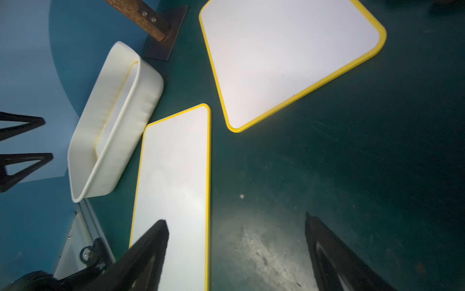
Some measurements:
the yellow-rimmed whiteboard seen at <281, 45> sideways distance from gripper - Right by 71 millimeters.
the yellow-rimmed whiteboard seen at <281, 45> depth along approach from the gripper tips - 212 millimeters.
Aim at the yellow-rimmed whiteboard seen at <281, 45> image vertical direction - Up.
